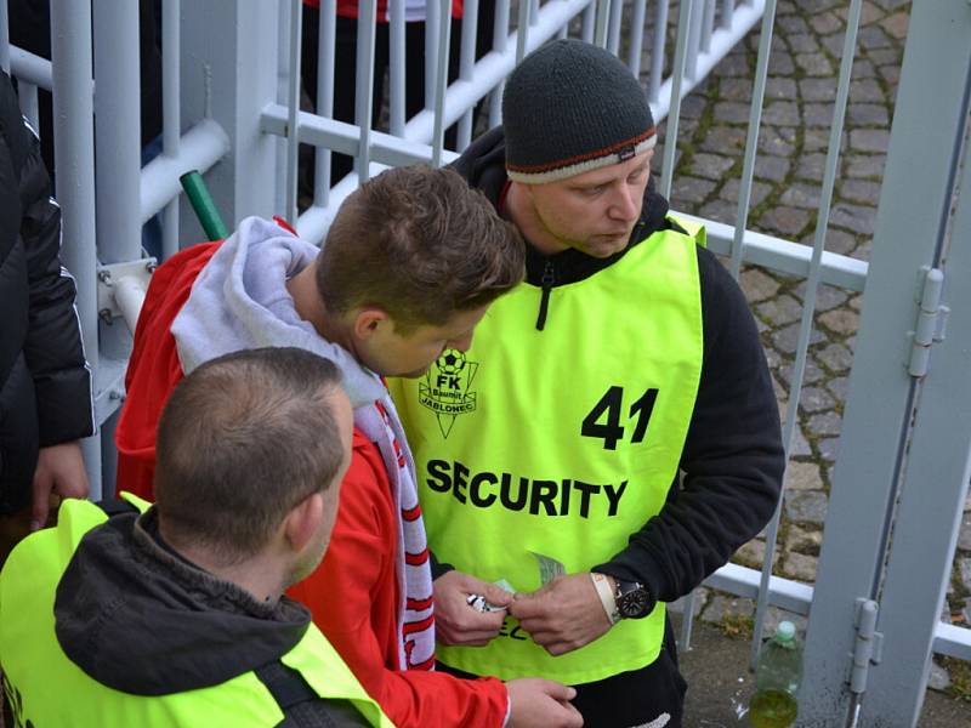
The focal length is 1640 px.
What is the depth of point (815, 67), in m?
7.24
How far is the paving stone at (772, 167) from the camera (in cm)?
663.7
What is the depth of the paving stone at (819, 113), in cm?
696.1
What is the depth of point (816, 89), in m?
7.08
